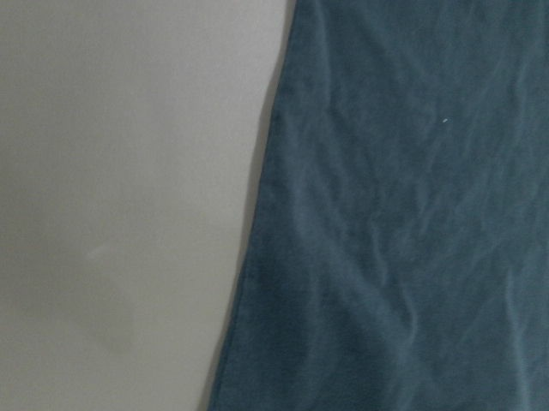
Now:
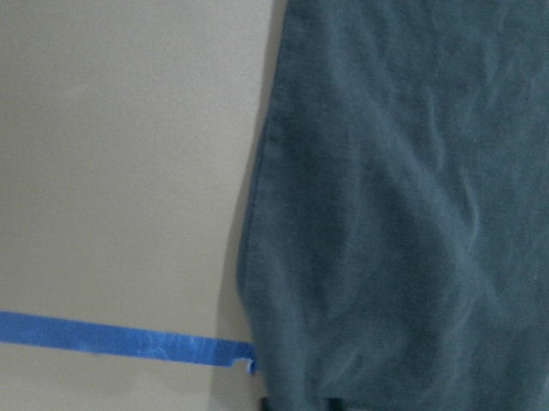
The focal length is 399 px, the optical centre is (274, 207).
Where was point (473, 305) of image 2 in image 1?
[414, 391]
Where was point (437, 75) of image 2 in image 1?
[379, 213]
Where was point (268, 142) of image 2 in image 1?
[247, 278]
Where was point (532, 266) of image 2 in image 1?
[461, 354]
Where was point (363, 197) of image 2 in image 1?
[322, 316]
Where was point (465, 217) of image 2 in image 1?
[405, 322]
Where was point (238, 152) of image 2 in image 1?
[221, 290]
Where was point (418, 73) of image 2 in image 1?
[364, 213]
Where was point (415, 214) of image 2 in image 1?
[364, 325]
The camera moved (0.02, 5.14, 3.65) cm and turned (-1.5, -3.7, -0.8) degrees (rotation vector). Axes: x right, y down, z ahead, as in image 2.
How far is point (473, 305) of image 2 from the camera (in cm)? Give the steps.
Match in image 1: (414, 391)
Lens distortion: small
Corrected for the turn = (414, 391) rotated by (1.5, 3.7, 0.8) degrees = (439, 385)
Shift in y = 385 - 305 = 80 px
Pixels from centre = 385 - 207 = 178 px
Depth = (focal length · move down - pixels from centre · move ahead) / shift = (399 · 5.14 - 178 · 3.65) / 80 = (2050.86 - 649.7) / 80 = 1401.16 / 80 = 17.5 cm
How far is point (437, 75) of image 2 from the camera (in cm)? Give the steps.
Match in image 1: (379, 213)
Lens distortion: small
Corrected for the turn = (379, 213) rotated by (1.5, 3.7, 0.8) degrees = (407, 204)
Shift in y = 204 - 75 = 129 px
Pixels from centre = 204 - 207 = -3 px
Depth = (focal length · move down - pixels from centre · move ahead) / shift = (399 · 5.14 - (-3) · 3.65) / 129 = (2050.86 - (-10.95)) / 129 = 2061.81 / 129 = 16.0 cm
